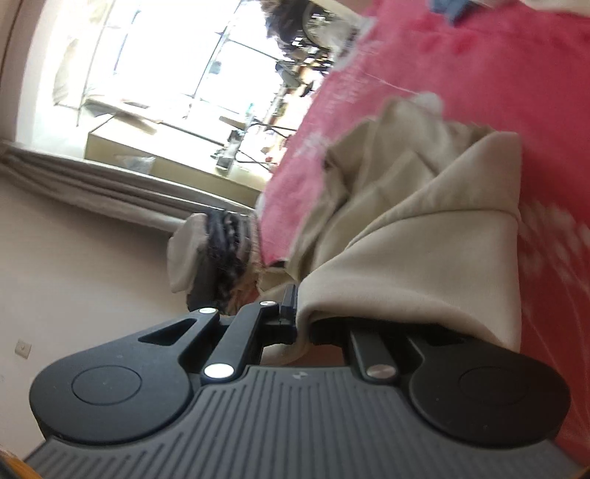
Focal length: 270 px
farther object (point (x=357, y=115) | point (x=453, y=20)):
Point (x=357, y=115)
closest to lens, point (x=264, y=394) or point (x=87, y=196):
Point (x=264, y=394)
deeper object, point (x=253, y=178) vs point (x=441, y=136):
Point (x=253, y=178)
